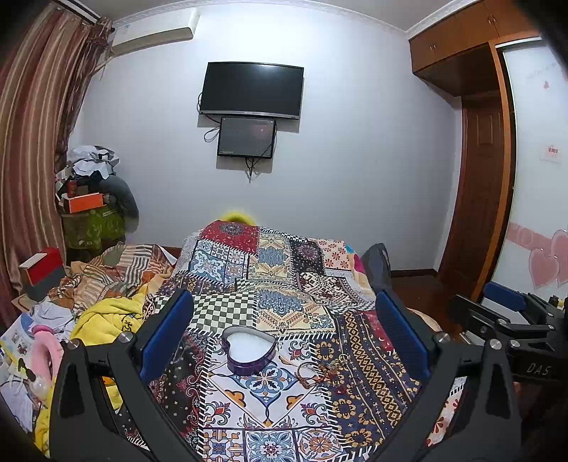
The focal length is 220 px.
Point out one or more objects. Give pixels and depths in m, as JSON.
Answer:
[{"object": "television", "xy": [251, 90], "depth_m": 1.342}, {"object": "patchwork bedspread", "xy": [284, 277], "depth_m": 0.806}, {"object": "heart-shaped box", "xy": [249, 349], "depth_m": 0.348}]

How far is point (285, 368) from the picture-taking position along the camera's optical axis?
1.096ft

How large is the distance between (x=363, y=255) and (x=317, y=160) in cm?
90.0

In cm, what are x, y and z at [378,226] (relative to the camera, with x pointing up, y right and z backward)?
(2.7, 83.2, -181.8)

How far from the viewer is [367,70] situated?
55.51 inches

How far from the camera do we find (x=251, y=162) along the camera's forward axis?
5.127 feet

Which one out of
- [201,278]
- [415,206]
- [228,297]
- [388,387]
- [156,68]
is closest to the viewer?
[388,387]

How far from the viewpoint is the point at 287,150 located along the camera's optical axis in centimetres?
156.2

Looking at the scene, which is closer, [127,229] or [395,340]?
[395,340]

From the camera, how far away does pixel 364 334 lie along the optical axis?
43.2 centimetres

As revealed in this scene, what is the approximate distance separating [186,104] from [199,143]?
0.35m

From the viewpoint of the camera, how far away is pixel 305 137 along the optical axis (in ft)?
5.07

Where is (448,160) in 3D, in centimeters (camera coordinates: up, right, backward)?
(71.3, 168.9, -170.4)

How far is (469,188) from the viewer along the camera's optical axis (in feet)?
4.95

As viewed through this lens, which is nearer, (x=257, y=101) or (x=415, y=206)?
(x=257, y=101)

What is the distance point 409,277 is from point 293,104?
197.8cm

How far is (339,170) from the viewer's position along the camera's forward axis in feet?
5.39

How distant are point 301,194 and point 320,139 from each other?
18.07 inches
